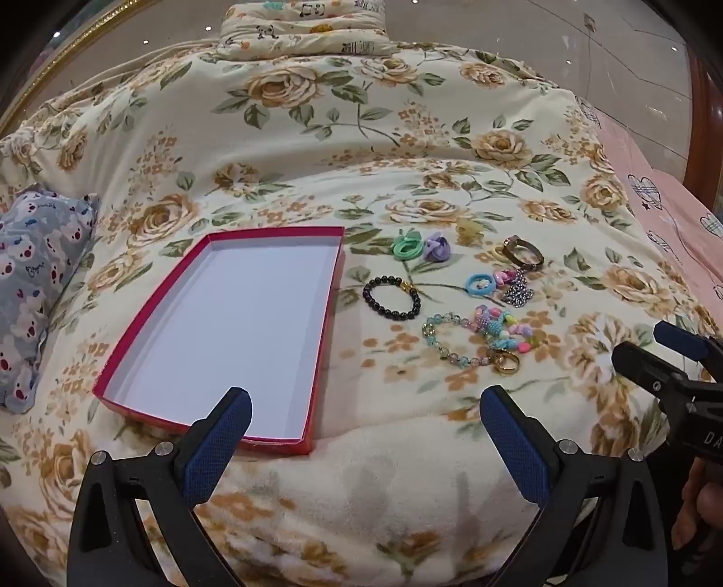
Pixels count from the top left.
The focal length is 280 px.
Seen from the camera, of the surface at x=486, y=231 and the surface at x=574, y=183 the further one is the surface at x=574, y=183.
Of the surface at x=269, y=417 and the surface at x=544, y=144, the one in front from the camera's view is the surface at x=269, y=417.
The camera sees the surface at x=563, y=207 at a depth of 0.496 metres.
Judging by eye, the surface at x=323, y=303 is 0.286 metres from the camera.
The scene depth at the surface at x=218, y=143 is 0.464 metres.
